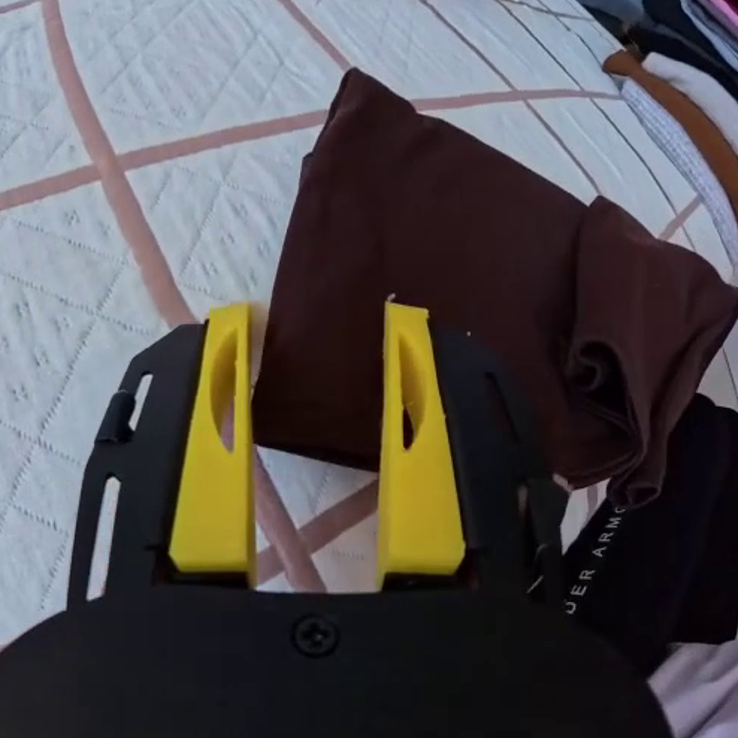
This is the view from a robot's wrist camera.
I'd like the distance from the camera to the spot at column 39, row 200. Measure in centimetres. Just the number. 15.3
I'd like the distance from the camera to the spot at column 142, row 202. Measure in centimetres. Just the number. 17.6
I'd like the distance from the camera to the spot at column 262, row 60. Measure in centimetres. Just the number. 23.5
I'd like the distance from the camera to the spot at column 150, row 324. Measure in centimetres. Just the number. 16.5
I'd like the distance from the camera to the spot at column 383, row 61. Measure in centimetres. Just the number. 28.8
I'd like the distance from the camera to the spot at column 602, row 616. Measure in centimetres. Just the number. 34.2
